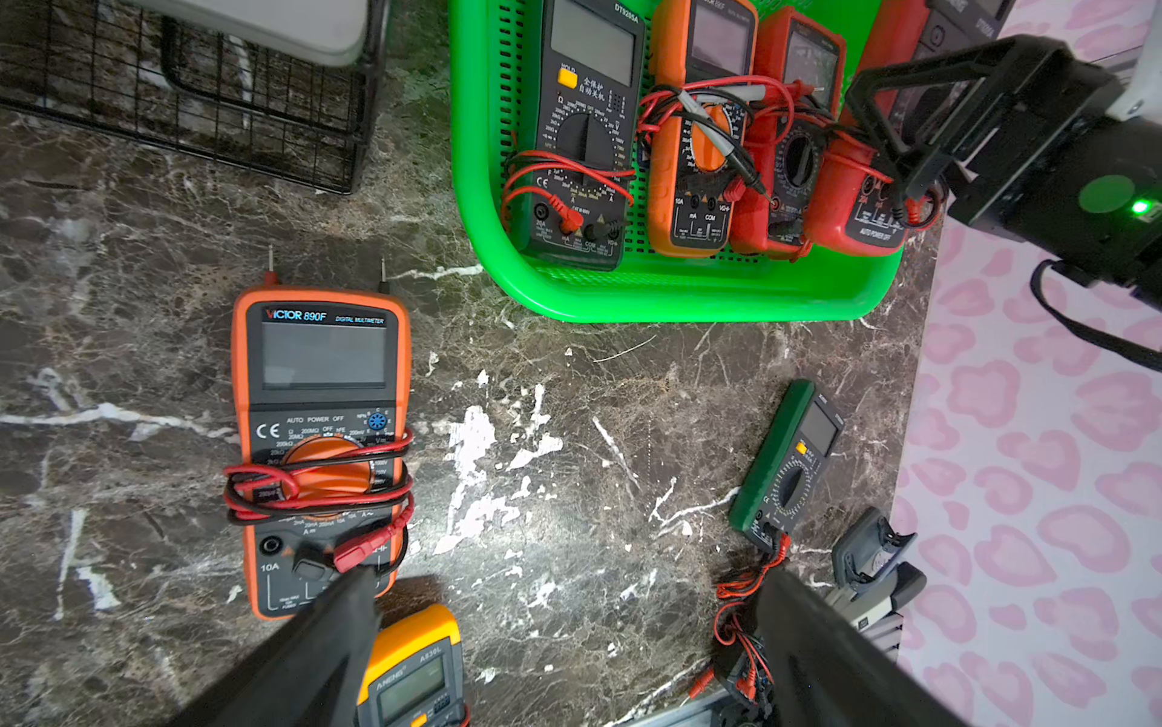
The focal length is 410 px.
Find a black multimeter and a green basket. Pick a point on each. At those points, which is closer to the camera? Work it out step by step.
Black multimeter: pixel (796, 448), depth ~ 42.7 cm
Green basket: pixel (619, 298), depth ~ 22.3 cm
Depths: 22.3 < 42.7
Closer: green basket
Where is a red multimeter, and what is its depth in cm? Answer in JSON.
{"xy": [800, 51], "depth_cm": 30.9}
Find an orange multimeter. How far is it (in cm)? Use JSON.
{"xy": [321, 346], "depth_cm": 20.9}
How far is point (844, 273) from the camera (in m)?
0.350
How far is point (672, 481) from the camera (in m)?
0.388
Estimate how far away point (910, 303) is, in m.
0.545
